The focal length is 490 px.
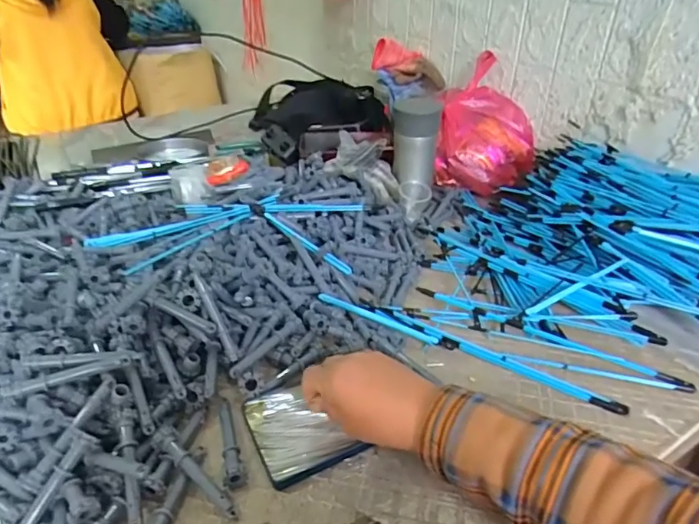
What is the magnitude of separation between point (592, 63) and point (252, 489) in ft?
2.335

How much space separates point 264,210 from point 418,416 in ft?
1.261

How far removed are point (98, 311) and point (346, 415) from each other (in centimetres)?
28.2

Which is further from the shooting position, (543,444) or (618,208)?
(618,208)

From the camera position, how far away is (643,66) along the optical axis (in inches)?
25.49

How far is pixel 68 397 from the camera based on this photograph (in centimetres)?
41.5

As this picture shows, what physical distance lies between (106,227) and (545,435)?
2.063 feet

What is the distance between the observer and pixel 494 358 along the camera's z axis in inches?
20.07

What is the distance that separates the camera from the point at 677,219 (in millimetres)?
575

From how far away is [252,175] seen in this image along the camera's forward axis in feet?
2.458

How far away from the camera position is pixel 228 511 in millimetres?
380

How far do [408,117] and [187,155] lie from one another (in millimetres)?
478

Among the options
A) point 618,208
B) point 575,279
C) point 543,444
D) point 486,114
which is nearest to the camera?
point 543,444

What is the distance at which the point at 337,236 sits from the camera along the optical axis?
662 millimetres

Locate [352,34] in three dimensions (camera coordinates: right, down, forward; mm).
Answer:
(7, -558, 1198)

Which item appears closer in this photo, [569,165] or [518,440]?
[518,440]

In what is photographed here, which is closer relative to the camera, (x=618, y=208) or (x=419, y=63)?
(x=618, y=208)

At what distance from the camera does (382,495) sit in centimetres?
39.6

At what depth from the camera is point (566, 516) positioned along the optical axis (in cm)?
28.2

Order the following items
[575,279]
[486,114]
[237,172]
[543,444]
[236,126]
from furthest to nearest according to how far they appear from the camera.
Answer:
1. [236,126]
2. [486,114]
3. [237,172]
4. [575,279]
5. [543,444]

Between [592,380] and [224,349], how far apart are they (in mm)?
375

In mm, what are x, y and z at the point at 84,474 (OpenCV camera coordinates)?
(-211, 169, 389)

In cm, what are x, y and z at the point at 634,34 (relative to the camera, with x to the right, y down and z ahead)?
(37.8, -30.1, 64.7)
